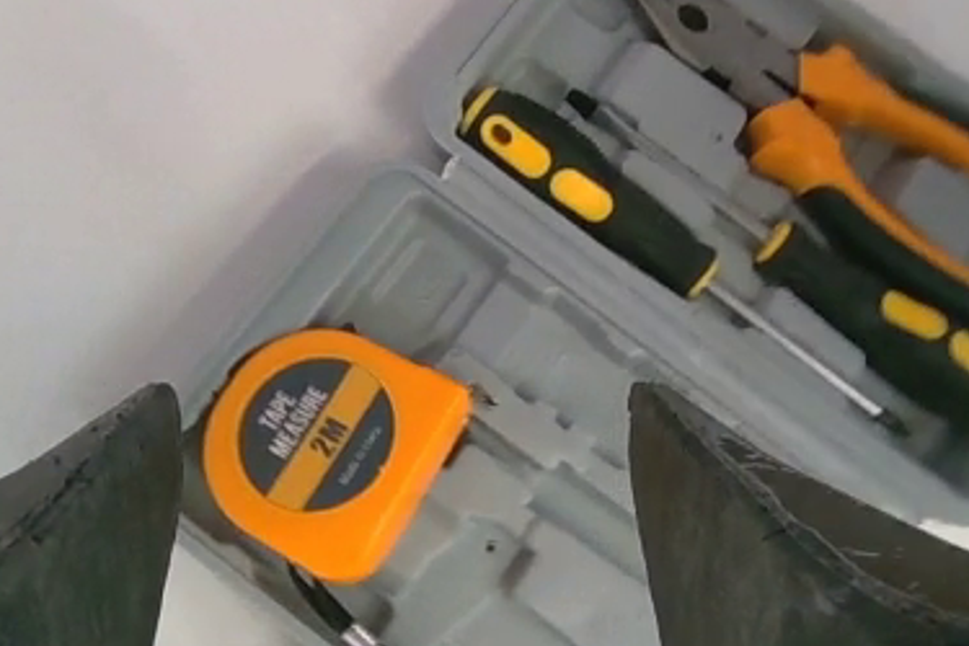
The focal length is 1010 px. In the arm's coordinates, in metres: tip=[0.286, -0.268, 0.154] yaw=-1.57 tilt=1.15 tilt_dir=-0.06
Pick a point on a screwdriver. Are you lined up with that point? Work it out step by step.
Screwdriver: at (546, 156)
Going straight down, the gripper lands at: (357, 475)
Gap right in the picture ≈ 0.054 m
Gap up in the picture ≈ 0.089 m
Picture right, in the arm's axes = (cos(yaw), sin(yaw)) = (cos(-1.57), sin(-1.57)) = (0.001, -1.000)
Picture up, in the arm's axes = (-sin(yaw), cos(yaw)) = (1.000, 0.001)
Move = gap right × picture right + gap up × picture up = 0.054 × (0.001, -1.000) + 0.089 × (1.000, 0.001) = (0.089, -0.054) m
New position = tip + move = (0.286, -0.268) + (0.089, -0.054) = (0.375, -0.322) m
Distance to move = √(0.089² + (-0.054)²) = 0.104 m
Lined up (within 0.02 m)? 0.104 ≥ 0.02, so no
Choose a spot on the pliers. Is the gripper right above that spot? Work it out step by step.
Pliers: at (804, 94)
Going straight down, the gripper lands at: (357, 475)
Gap right in the picture ≈ 0.137 m
Gap up in the picture ≈ 0.115 m
Picture right, in the arm's axes = (cos(yaw), sin(yaw)) = (cos(-1.57), sin(-1.57)) = (0.001, -1.000)
Picture up, in the arm's axes = (-sin(yaw), cos(yaw)) = (1.000, 0.001)
Move = gap right × picture right + gap up × picture up = 0.137 × (0.001, -1.000) + 0.115 × (1.000, 0.001) = (0.115, -0.137) m
New position = tip + move = (0.286, -0.268) + (0.115, -0.137) = (0.401, -0.405) m
Distance to move = √(0.115² + (-0.137)²) = 0.179 m
Lined up (within 0.02 m)? 0.179 ≥ 0.02, so no
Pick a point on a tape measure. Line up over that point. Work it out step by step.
Tape measure: at (334, 430)
Going straight down, the gripper lands at: (357, 475)
Gap right in the picture ≈ -0.005 m
Gap up in the picture ≈ 0.012 m
Picture right, in the arm's axes = (cos(yaw), sin(yaw)) = (cos(-1.57), sin(-1.57)) = (0.001, -1.000)
Picture up, in the arm's axes = (-sin(yaw), cos(yaw)) = (1.000, 0.001)
Move = gap right × picture right + gap up × picture up = -0.005 × (0.001, -1.000) + 0.012 × (1.000, 0.001) = (0.012, 0.005) m
New position = tip + move = (0.286, -0.268) + (0.012, 0.005) = (0.298, -0.263) m
Distance to move = √(0.012² + 0.005²) = 0.013 m
Already lined up (within 0.02 m)? 0.013 < 0.02, so yes
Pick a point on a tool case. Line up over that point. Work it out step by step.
Tool case: at (510, 590)
Going straight down, the gripper lands at: (357, 475)
Gap right in the picture ≈ 0.043 m
Gap up in the picture ≈ -0.029 m
Picture right, in the arm's axes = (cos(yaw), sin(yaw)) = (cos(-1.57), sin(-1.57)) = (0.001, -1.000)
Picture up, in the arm's axes = (-sin(yaw), cos(yaw)) = (1.000, 0.001)
Move = gap right × picture right + gap up × picture up = 0.043 × (0.001, -1.000) + (-0.029) × (1.000, 0.001) = (-0.029, -0.043) m
New position = tip + move = (0.286, -0.268) + (-0.029, -0.043) = (0.257, -0.311) m
Distance to move = √((-0.029)² + (-0.043)²) = 0.052 m
Already lined up (within 0.02 m)? 0.052 ≥ 0.02, so no
